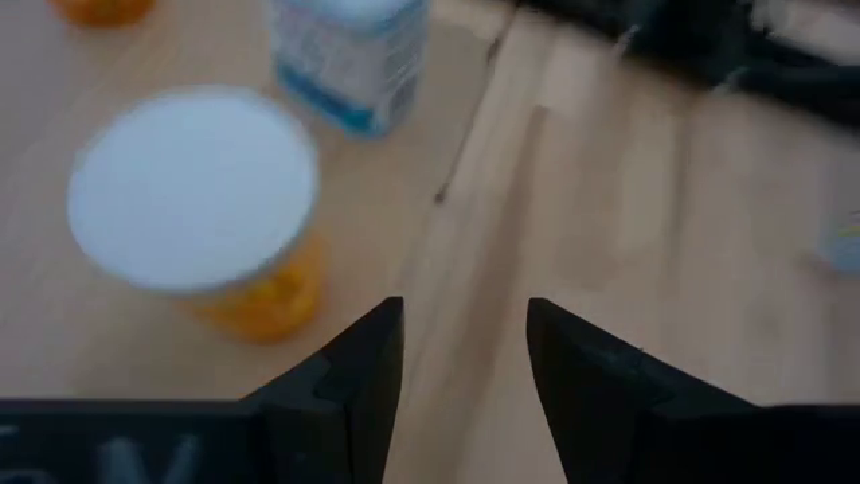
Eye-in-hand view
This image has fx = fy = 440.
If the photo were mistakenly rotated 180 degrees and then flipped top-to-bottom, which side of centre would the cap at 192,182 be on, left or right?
right
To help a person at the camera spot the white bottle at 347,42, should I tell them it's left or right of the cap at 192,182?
right
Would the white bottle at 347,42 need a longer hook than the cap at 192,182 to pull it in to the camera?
yes
